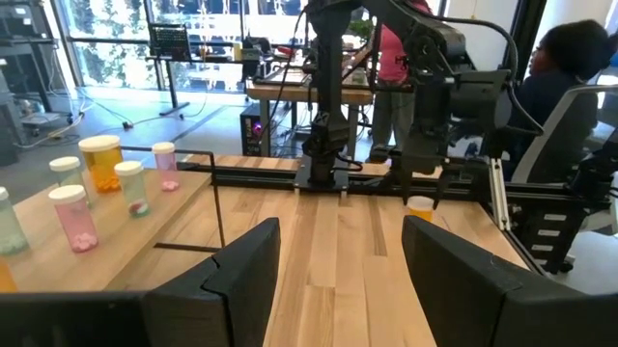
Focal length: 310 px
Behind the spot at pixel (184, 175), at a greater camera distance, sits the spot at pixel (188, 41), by 3468 mm.
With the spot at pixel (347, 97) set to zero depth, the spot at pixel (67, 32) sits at 2065 mm.
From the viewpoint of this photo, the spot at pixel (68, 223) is 287 mm away.
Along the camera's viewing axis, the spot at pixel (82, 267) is 280 mm out.
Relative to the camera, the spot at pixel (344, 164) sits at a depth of 817 mm.
